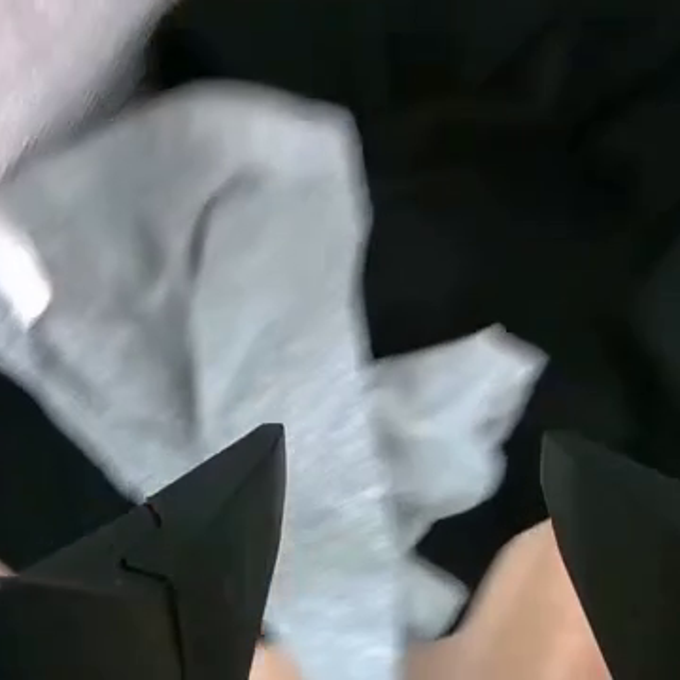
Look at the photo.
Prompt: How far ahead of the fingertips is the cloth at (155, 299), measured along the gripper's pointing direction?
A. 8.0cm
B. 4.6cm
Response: A

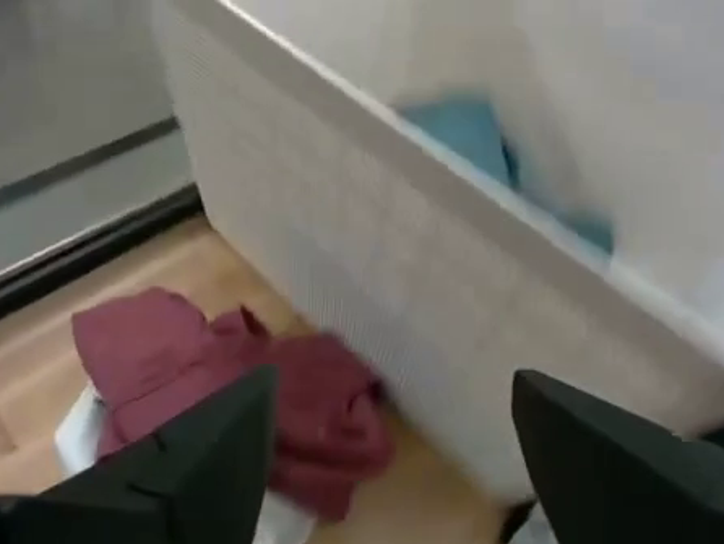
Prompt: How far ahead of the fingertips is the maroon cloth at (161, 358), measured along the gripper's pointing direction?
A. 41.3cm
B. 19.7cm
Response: B

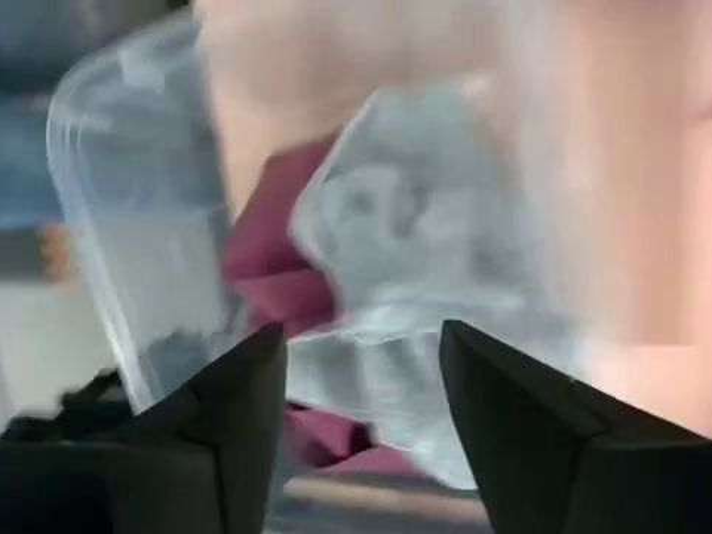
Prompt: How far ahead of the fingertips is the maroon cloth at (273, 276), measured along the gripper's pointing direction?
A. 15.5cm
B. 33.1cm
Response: A

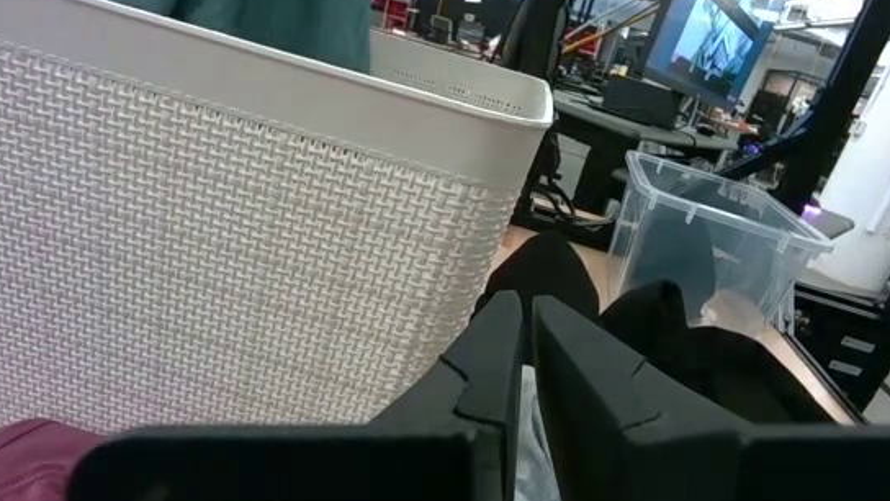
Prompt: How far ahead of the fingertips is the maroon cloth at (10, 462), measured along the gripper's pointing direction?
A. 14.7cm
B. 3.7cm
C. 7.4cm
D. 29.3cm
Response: C

